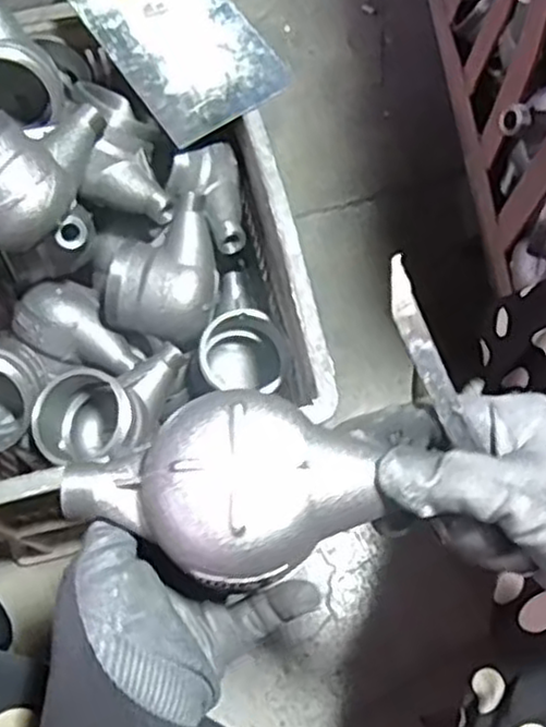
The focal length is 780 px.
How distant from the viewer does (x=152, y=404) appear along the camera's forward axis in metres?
0.700

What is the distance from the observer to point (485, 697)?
0.448m

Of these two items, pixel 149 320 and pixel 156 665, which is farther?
pixel 149 320

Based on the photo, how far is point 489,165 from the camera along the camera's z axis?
83.4cm

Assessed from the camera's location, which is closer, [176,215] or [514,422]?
[514,422]

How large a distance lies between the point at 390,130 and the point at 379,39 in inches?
6.46

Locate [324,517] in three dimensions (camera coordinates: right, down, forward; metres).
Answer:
(0.022, 0.065, 0.329)

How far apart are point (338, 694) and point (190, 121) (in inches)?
22.94

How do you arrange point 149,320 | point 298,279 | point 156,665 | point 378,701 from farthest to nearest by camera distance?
point 378,701 → point 149,320 → point 298,279 → point 156,665

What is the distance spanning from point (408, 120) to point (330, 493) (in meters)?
0.845

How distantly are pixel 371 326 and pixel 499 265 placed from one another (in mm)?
191

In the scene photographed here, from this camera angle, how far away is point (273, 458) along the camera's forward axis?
0.322m

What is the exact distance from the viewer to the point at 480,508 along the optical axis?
31.9 cm

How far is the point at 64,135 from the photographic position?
0.638 metres

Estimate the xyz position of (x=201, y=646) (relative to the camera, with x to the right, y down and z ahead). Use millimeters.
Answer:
(-32, 126, 348)

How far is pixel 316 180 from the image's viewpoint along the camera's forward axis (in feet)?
3.406

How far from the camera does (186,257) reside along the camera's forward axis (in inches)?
27.72

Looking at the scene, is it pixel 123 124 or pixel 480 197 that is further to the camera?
pixel 480 197

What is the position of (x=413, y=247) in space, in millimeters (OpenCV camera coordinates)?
(176, -144, 964)

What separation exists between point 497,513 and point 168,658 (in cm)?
14.9

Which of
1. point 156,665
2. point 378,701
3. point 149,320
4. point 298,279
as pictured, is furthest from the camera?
point 378,701

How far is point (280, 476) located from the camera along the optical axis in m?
0.322

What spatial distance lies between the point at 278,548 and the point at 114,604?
0.071 m
